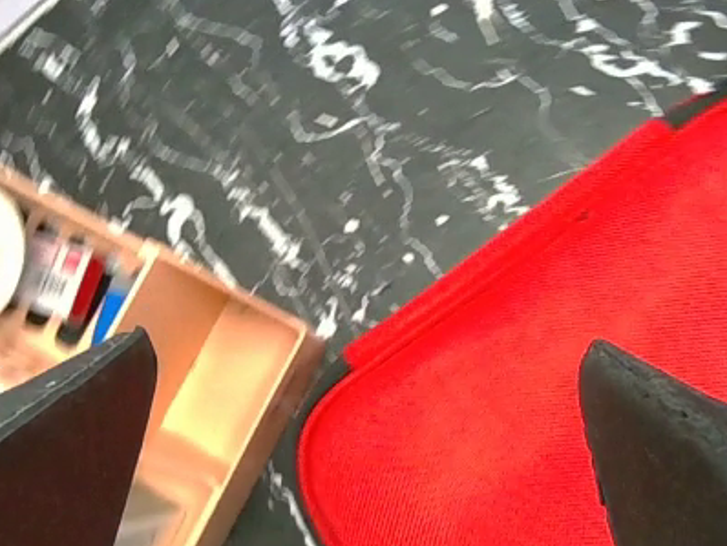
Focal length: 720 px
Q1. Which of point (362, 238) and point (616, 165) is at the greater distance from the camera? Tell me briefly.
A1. Out of point (362, 238) and point (616, 165), the one further from the camera is point (362, 238).

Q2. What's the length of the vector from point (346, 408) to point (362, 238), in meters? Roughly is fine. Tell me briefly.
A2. The distance of point (346, 408) from point (362, 238) is about 0.12 meters.

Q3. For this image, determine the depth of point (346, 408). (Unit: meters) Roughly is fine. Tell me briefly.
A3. In this image, the depth of point (346, 408) is roughly 0.29 meters.

